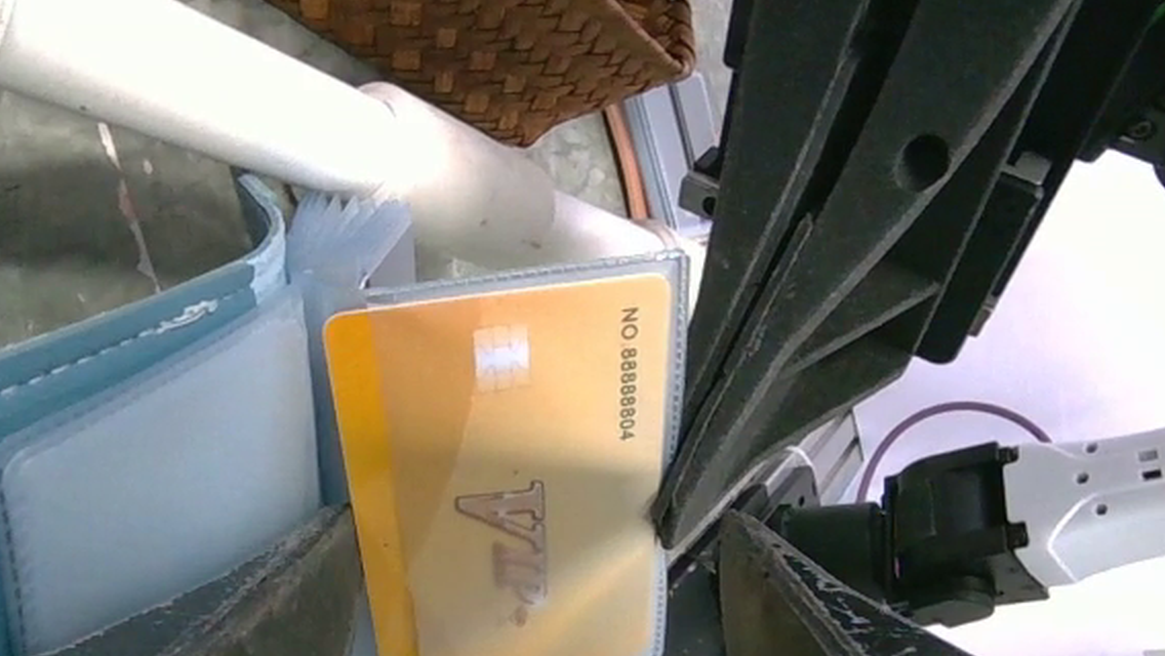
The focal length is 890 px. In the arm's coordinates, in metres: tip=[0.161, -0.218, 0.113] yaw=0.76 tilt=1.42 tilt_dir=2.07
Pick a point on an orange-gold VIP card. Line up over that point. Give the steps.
Orange-gold VIP card: pixel (505, 372)
Where the gripper would land: (507, 532)
Gap right in the image ≈ -0.018 m
Gap up in the image ≈ 0.020 m
Image right, in the arm's axes = (cos(yaw), sin(yaw)) = (cos(0.76), sin(0.76)) = (0.725, 0.689)
Image up, in the arm's axes = (-sin(yaw), cos(yaw)) = (-0.689, 0.725)
Move = gap right * image right + gap up * image up = -0.018 * (0.725, 0.689) + 0.020 * (-0.689, 0.725) = (-0.027, 0.002) m
New position = tip + move = (0.161, -0.218) + (-0.027, 0.002) = (0.134, -0.216) m
Distance to move = sqrt((-0.027)^2 + 0.002^2) = 0.027 m
Lined up before moving (within 0.02 m)? 0.027 >= 0.02, so no
